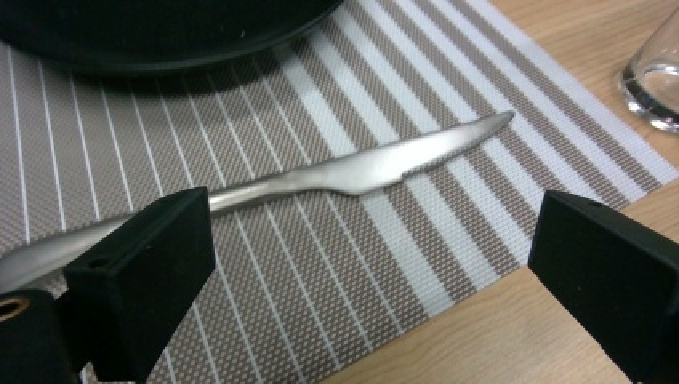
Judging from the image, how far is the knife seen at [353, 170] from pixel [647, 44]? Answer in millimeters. 174
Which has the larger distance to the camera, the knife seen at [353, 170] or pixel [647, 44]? pixel [647, 44]
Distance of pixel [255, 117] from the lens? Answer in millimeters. 172
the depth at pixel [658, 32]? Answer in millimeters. 177
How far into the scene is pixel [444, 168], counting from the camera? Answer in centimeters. 16.3
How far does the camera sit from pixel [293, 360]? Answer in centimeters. 12.0
